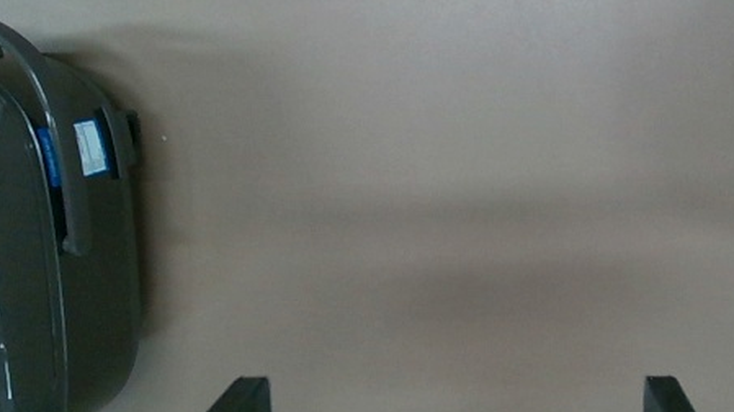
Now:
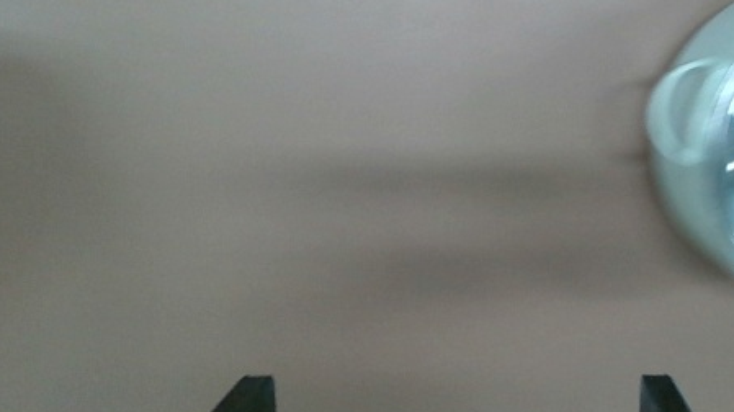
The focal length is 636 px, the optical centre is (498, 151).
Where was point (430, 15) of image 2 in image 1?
out of view
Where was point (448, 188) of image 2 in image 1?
[609, 144]
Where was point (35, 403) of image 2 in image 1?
[258, 356]
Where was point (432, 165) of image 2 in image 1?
[593, 124]
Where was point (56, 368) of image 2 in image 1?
[274, 325]
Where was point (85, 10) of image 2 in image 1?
[288, 11]
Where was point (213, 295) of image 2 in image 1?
[404, 253]
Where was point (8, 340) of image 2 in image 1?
[235, 302]
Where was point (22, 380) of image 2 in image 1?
[247, 336]
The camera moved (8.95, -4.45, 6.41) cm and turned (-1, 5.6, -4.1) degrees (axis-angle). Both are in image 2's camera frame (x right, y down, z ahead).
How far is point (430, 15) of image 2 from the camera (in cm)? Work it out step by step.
In image 1: out of view, so can't triangulate
Estimated depth ≈ 52.4 cm
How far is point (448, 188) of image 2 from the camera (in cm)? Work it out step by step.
In image 1: (609, 144)
Lens distortion: small
Without the rotation = (609, 144) rotated by (1, -5.6, 4.1) degrees = (546, 139)
Disparity in x = 546 - 448 = 98 px
Pixels from centre = 546 - 498 = 48 px
Depth = (focal length · move right - pixels from centre · move ahead) / disparity = (636 · 8.95 - 48 · 6.41) / 98 = (5692.2 - 307.68) / 98 = 5384.52 / 98 = 54.9 cm
